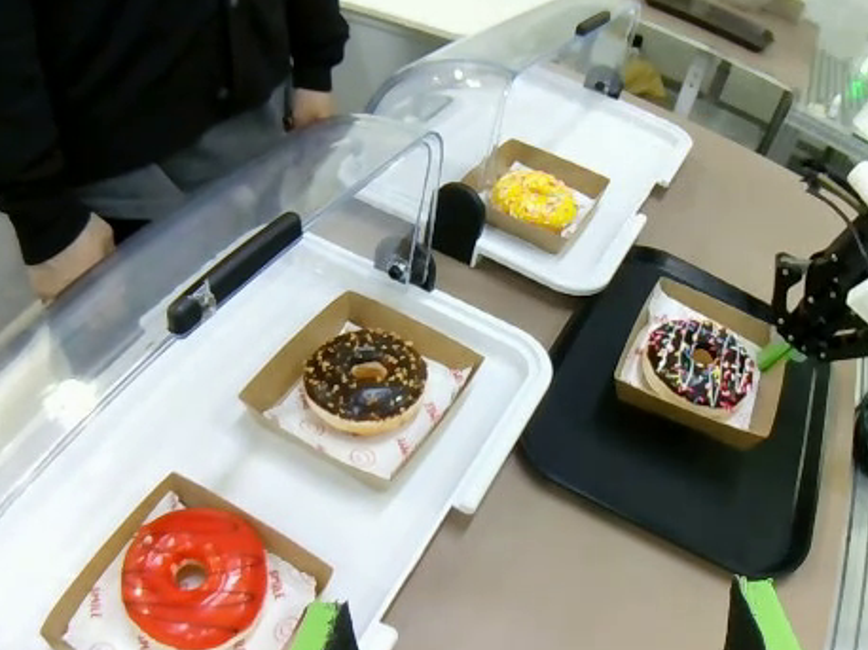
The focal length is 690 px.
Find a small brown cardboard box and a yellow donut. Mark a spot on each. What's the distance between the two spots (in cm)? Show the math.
Small brown cardboard box: at (759, 427), depth ≈ 55.7 cm
Yellow donut: at (531, 196), depth ≈ 69.7 cm
Offset across the image ≈ 30.2 cm
Depth offset = 69.7 − 55.7 = 14.0 cm
Distance = √(offset across the image² + depth offset²) = √(30.2² + 14.0²) = 33.3 cm
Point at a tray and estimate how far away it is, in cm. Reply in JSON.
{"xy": [738, 508], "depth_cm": 54.1}
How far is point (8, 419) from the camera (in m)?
0.250
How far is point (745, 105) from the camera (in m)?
2.309
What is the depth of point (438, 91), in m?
0.540
